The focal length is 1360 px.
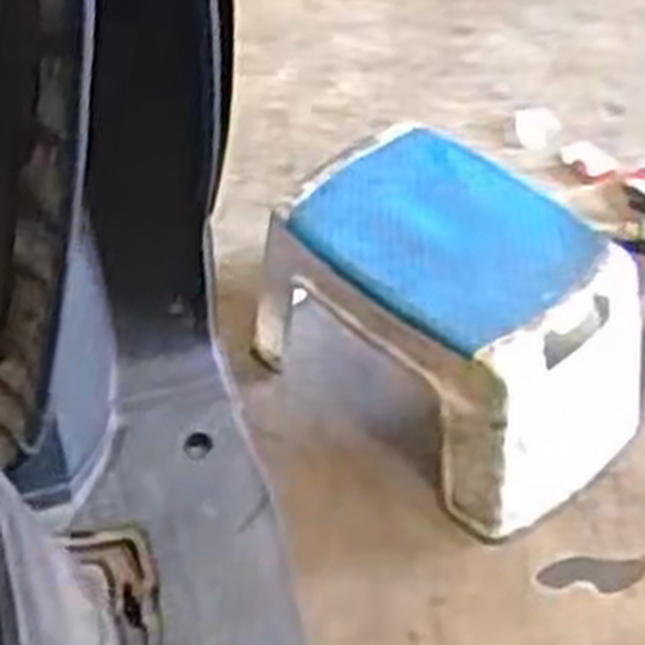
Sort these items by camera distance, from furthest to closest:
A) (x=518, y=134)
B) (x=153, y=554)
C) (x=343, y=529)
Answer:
(x=518, y=134) → (x=343, y=529) → (x=153, y=554)

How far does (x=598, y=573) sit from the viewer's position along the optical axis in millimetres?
1267

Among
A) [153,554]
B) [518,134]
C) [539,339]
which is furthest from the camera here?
[518,134]

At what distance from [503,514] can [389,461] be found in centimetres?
13.3

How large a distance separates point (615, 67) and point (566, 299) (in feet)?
2.025

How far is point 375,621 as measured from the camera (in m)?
1.233

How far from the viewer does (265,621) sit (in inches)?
34.52

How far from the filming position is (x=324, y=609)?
1269mm

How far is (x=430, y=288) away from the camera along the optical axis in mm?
1212

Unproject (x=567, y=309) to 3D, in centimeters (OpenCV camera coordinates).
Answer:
(21.1, -1.2, 118.4)

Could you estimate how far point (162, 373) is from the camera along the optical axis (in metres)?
1.039

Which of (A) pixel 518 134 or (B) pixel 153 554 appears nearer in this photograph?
(B) pixel 153 554

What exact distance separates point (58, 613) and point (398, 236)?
0.777 m

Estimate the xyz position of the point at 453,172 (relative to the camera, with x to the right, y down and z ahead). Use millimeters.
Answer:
(125, -143, 1292)

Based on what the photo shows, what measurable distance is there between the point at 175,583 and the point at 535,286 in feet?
1.472

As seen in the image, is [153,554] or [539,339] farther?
[539,339]

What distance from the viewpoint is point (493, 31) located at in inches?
70.07

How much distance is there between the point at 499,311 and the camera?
1.194m

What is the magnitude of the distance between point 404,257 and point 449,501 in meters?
0.235

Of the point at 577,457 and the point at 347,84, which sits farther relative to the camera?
the point at 347,84

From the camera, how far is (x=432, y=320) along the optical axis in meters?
1.193

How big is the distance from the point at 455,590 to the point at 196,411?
13.41 inches

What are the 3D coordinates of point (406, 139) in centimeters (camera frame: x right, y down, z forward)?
(8.1, -17.7, 131.4)
